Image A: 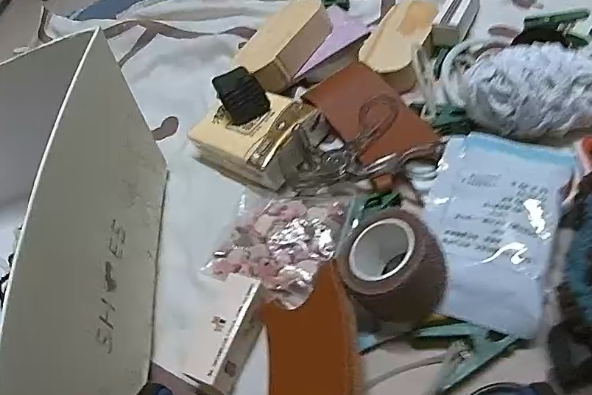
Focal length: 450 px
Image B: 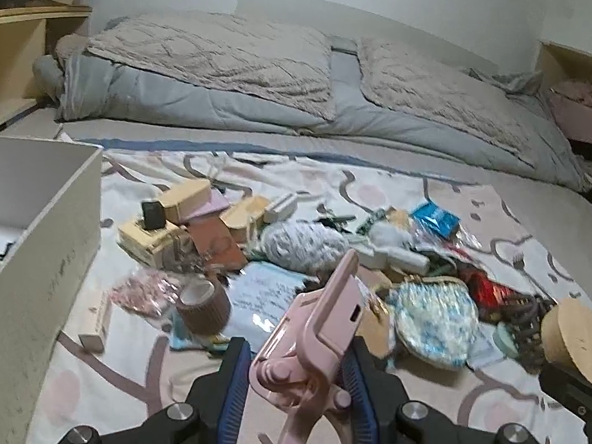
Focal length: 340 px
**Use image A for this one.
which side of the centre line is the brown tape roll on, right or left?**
right

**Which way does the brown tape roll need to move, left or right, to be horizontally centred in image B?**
right

